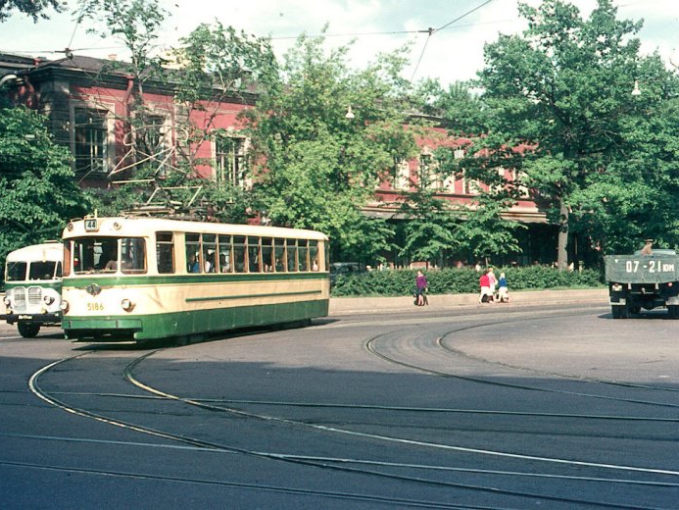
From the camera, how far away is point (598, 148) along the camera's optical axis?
175 ft

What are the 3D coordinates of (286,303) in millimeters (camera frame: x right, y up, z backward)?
(-1450, -1329, -26350)

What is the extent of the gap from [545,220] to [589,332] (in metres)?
35.6

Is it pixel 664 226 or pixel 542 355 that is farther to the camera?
pixel 664 226

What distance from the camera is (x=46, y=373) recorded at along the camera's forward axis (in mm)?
15475

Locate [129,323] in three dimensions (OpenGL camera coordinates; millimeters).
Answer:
(-4282, -1391, -19571)

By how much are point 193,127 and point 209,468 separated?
32205 millimetres

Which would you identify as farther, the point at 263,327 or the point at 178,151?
the point at 178,151

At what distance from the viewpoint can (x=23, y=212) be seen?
33.1m

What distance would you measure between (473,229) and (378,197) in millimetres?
7420

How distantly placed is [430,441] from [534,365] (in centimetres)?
783

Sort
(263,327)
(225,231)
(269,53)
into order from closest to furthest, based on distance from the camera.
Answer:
(225,231) → (263,327) → (269,53)

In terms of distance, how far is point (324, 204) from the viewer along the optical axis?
38.5 m

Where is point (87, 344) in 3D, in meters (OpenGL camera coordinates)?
(-5.90, -2.10, -22.44)

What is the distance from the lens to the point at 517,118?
51.5 metres

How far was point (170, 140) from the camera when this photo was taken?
42.3 meters

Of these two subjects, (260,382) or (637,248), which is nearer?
(260,382)

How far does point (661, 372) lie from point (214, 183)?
25952 millimetres

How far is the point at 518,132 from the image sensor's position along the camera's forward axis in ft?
169

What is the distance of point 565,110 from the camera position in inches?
1989

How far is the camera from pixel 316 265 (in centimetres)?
2846

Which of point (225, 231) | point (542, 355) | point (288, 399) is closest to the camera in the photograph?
point (288, 399)

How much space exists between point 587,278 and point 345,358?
38.3 metres
